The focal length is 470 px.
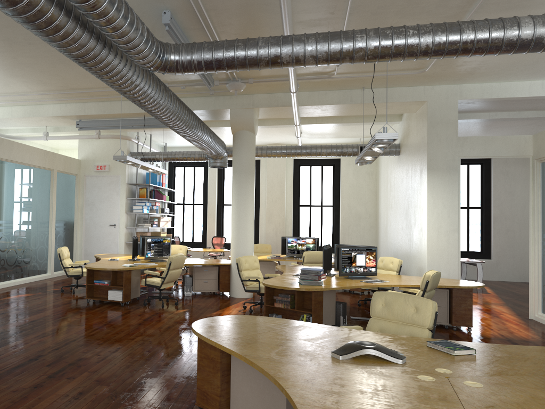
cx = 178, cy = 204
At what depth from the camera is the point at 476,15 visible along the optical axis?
6.16 meters

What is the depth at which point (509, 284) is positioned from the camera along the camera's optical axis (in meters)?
14.1

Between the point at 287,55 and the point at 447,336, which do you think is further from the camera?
the point at 447,336

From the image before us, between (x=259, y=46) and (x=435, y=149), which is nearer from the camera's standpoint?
(x=259, y=46)

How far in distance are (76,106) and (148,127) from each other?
1.79 metres

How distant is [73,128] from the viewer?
46.9 ft

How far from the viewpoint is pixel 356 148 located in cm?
1225

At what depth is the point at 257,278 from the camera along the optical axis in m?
8.59

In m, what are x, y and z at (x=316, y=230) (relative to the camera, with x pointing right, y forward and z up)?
(7.00, 23.83, -1.30)

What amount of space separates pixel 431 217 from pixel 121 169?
8.57m

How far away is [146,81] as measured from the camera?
6.26 meters

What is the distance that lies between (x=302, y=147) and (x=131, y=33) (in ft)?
29.5

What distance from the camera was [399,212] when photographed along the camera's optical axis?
1191 centimetres

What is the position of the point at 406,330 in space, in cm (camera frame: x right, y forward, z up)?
(212, 437, -117)

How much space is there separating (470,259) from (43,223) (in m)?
12.8

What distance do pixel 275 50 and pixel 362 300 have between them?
6.44 metres

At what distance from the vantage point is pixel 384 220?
46.8ft

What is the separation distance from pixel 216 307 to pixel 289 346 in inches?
226

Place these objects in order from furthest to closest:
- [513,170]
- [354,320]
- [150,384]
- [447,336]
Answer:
1. [513,170]
2. [354,320]
3. [447,336]
4. [150,384]

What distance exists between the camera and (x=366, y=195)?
15999mm

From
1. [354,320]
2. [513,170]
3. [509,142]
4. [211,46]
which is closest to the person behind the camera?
[211,46]

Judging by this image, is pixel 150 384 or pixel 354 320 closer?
pixel 150 384

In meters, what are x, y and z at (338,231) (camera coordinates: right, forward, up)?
(5.55, 16.37, -0.95)
